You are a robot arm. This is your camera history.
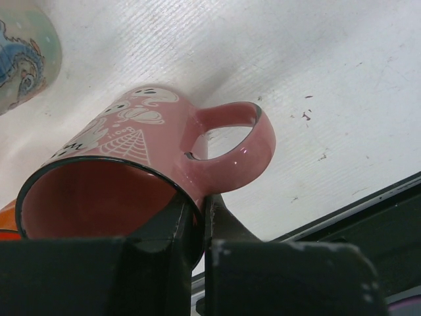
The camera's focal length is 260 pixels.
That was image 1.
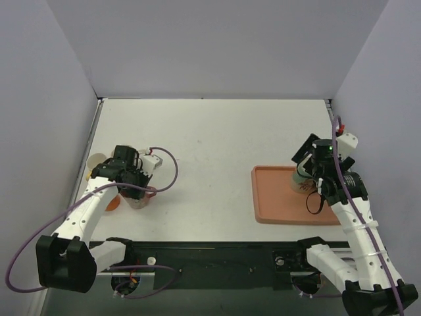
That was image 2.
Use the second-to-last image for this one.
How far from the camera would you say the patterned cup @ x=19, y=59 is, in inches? Roughly 5.7 inches
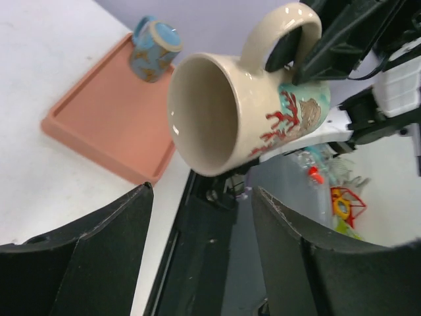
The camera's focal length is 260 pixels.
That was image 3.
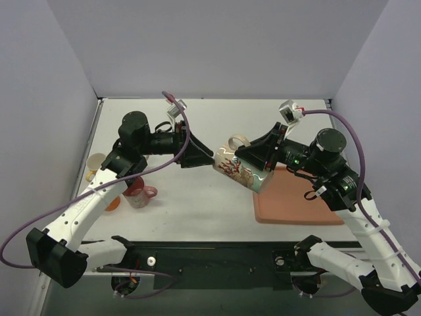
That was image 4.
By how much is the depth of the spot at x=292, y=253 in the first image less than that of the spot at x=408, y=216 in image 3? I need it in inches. 78.4 inches
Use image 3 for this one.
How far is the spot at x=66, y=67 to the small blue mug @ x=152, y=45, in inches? Roughly 7.1 inches
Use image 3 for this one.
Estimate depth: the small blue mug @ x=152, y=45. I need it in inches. Roughly 21.2 inches
